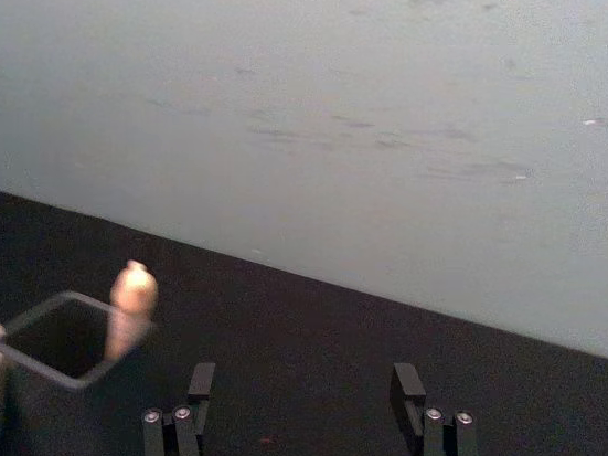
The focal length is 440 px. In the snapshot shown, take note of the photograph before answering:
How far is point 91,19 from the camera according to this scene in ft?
1.630

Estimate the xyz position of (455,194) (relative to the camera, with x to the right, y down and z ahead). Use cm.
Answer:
(14.0, -3.1, 40.9)

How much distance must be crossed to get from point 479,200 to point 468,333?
0.127m

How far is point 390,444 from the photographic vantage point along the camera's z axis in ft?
1.040

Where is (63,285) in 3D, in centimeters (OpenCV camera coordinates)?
(-26.3, 6.3, 46.0)

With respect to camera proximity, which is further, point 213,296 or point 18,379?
point 213,296

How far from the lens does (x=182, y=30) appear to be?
0.457 metres

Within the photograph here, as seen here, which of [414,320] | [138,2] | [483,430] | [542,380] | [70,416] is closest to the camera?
[70,416]

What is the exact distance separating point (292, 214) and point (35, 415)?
1.069 feet

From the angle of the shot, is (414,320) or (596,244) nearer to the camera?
(596,244)

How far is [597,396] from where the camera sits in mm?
358

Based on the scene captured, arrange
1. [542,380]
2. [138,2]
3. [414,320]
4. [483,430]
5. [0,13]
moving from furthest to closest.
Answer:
1. [0,13]
2. [138,2]
3. [414,320]
4. [542,380]
5. [483,430]

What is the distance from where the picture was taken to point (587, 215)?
37.2 centimetres

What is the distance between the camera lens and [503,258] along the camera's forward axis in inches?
16.28

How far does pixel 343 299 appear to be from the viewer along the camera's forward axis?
0.459m

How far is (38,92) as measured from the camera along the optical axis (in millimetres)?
578

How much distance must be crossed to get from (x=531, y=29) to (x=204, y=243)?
0.411 meters

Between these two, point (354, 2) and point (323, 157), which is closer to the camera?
point (354, 2)

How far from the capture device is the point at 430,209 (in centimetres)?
42.4

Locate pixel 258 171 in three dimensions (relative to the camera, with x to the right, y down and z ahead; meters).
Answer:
(-0.051, -0.063, 0.487)

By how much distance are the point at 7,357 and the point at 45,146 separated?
51.3 centimetres

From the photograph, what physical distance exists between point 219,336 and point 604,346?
35.8 centimetres

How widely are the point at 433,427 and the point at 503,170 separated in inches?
12.06
